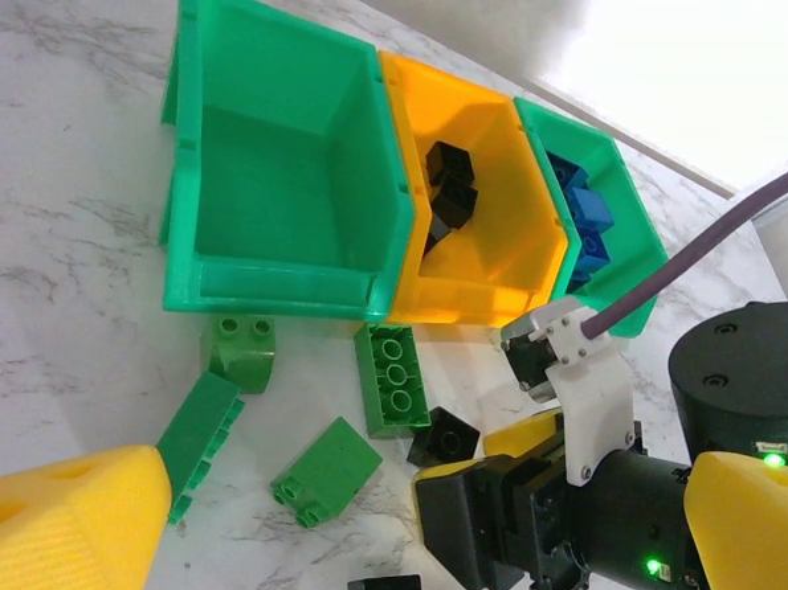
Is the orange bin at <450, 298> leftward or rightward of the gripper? Right
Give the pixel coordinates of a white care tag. White care tag not found
